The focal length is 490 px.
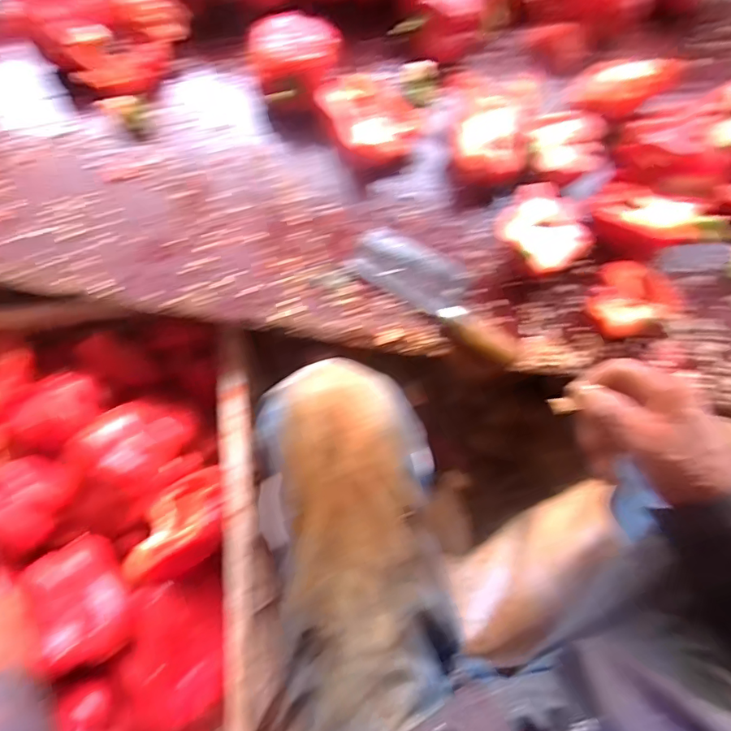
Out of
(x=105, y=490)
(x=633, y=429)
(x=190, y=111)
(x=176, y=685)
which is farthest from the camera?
(x=190, y=111)

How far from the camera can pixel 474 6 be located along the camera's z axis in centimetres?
60.3

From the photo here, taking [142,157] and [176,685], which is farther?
[142,157]

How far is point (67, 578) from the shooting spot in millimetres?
522

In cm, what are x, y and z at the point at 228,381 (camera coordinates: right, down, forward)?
(-16.2, 1.9, 58.2)

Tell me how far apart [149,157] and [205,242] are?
15.3 centimetres

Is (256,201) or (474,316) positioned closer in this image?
(474,316)

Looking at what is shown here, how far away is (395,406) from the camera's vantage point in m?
0.400

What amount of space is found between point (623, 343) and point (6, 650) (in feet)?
2.276

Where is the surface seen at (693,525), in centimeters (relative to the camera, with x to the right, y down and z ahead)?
(23.9, 11.7, 35.3)

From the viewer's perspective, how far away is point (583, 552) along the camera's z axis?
0.470 metres

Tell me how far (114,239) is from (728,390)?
28.05 inches

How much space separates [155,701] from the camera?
47.2cm

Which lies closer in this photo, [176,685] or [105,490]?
[176,685]

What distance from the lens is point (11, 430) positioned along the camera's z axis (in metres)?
0.577

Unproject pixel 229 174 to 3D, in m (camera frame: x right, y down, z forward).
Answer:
(-0.170, -0.239, 0.613)

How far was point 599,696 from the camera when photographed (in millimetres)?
289

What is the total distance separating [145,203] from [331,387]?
1.282 ft

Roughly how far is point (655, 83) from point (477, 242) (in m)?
0.301

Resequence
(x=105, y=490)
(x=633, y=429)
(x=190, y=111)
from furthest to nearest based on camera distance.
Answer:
(x=190, y=111) → (x=105, y=490) → (x=633, y=429)

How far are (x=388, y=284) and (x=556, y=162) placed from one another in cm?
23.6

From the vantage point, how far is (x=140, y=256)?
1.878 feet

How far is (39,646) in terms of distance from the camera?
0.475 m
